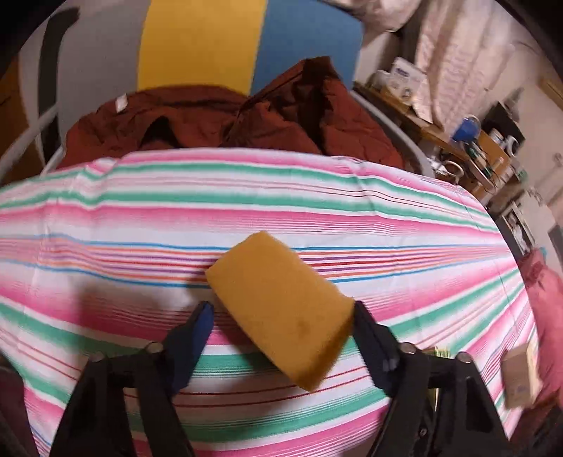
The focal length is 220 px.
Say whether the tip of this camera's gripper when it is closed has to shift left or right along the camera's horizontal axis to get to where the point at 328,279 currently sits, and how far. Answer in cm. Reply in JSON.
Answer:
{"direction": "right", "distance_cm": 3.8}

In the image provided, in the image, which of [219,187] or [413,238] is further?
[413,238]

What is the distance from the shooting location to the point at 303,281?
0.102 meters

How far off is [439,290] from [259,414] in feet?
0.717

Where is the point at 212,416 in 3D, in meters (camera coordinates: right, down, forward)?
(-0.040, 0.100, 0.093)

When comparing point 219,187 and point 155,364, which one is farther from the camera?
point 219,187

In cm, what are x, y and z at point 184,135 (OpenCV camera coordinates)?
(-24.0, -27.9, 45.6)

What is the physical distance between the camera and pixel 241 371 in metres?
0.115

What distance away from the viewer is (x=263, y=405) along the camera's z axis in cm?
10.5

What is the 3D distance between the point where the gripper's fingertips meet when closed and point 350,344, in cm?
6.4

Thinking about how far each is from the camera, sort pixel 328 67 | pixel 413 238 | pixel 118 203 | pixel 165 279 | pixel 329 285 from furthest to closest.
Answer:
pixel 328 67, pixel 413 238, pixel 118 203, pixel 165 279, pixel 329 285

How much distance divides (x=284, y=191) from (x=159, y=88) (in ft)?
1.989

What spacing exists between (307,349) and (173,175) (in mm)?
193

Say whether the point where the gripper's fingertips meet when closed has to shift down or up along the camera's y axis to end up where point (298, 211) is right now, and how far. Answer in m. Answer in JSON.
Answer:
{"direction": "up", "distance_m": 0.067}

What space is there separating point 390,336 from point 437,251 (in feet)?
0.720

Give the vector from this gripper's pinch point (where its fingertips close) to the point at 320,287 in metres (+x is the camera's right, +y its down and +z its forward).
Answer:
(0.020, -0.015, -0.028)

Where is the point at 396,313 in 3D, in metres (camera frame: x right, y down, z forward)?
(0.103, 0.060, 0.164)

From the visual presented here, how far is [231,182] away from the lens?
19.8 cm

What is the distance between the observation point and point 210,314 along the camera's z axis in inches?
4.02

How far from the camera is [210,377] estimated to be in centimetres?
10.7

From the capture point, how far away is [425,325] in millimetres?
163

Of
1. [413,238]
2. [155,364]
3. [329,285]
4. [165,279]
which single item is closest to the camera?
[155,364]

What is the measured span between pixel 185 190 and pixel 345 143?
1.432 feet

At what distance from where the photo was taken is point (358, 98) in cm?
62.3

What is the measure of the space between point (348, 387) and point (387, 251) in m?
0.136

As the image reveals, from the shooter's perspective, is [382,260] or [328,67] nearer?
[382,260]

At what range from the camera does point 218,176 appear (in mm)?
199
